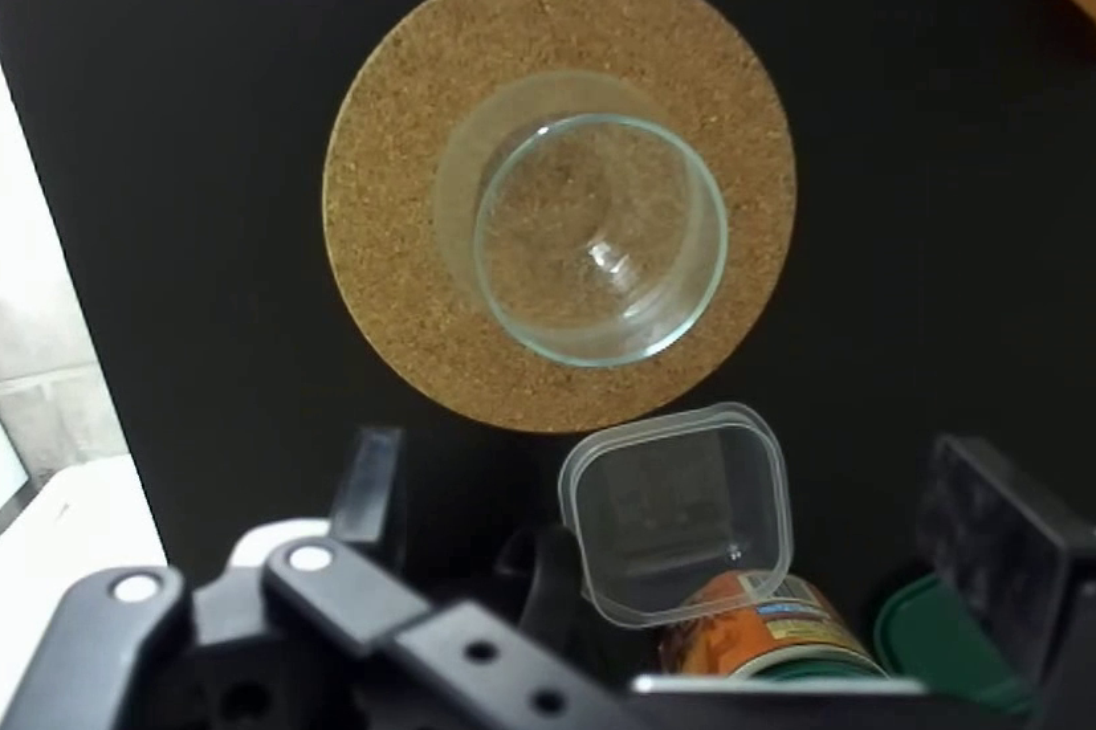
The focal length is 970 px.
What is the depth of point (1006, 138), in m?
0.383
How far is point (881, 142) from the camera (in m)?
0.380
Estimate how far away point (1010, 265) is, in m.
0.399
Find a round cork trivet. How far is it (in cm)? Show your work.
Location: (567, 12)
Endpoints: (324, 194), (794, 194)
Apparent size = 794 - 324 = 470 px
Actual size: about 18.1 cm
Depth = focal length * actual size / apparent size = 970 * 18.1 / 470 = 37.4 cm
